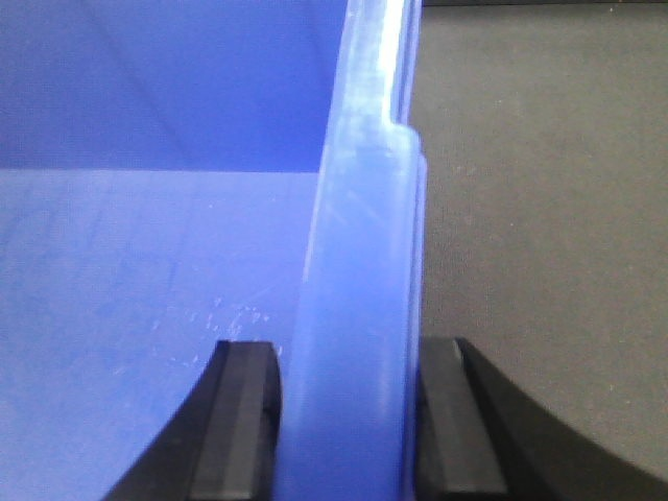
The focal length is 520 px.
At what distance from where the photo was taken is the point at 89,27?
237mm

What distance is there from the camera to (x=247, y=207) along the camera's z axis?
316 millimetres

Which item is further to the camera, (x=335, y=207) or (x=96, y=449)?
(x=96, y=449)

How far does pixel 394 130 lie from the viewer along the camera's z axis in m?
0.120

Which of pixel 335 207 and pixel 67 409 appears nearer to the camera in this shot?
pixel 335 207

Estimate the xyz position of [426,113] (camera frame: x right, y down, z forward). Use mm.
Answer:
(131, -172, 735)

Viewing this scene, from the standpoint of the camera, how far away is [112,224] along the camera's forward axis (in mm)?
322

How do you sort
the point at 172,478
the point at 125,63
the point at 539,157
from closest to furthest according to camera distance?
the point at 172,478
the point at 125,63
the point at 539,157

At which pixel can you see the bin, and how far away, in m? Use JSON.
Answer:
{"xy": [158, 104], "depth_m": 0.280}

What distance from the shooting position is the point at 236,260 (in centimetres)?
30.1

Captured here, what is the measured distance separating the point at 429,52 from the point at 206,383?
810 millimetres

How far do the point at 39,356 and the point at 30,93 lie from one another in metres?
0.144

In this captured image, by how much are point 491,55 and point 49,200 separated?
2.223 ft

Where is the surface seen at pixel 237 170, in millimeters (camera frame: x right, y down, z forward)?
(-61, -40, 328)

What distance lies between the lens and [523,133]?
0.687 meters

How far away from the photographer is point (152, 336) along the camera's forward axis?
285 millimetres

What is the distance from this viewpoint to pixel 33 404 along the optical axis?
0.906 ft

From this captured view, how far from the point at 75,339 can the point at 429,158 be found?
0.501 meters
